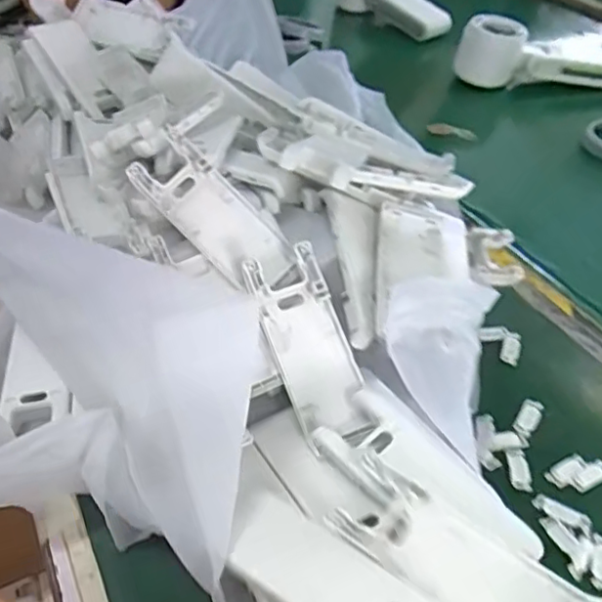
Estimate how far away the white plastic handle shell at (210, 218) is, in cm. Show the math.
Opposite edges: (169, 140), (295, 266)
Physical span ≈ 9.8 cm
Apparent span = √((295 - 169)² + (266 - 140)²) = 178 px
Focal length ≈ 610 px
Distance = focal length · physical span / apparent span = 610 · 9.8 / 178 = 33.6 cm
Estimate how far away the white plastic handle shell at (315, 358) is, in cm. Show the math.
Opposite edges: (294, 248), (367, 433)
Physical span ≈ 10.3 cm
Apparent span = √((367 - 294)² + (433 - 248)²) = 199 px
Distance = focal length · physical span / apparent span = 610 · 10.3 / 199 = 31.6 cm
